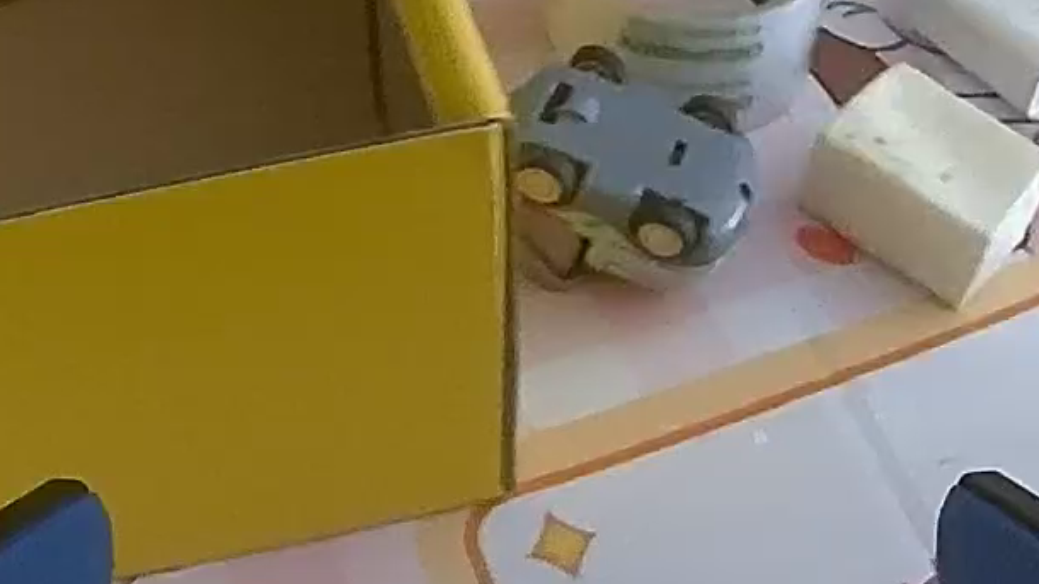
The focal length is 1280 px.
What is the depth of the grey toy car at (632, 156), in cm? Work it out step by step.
True span ≈ 4.6 cm
Opposite edges: (632, 84), (632, 280)
Span in the image = 280 − 84 = 196 px
Depth = focal length × true span ÷ span in the image = 1280 × 4.6 ÷ 196 = 30.0 cm
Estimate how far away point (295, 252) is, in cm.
19.6
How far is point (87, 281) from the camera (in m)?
0.187
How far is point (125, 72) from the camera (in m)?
0.364
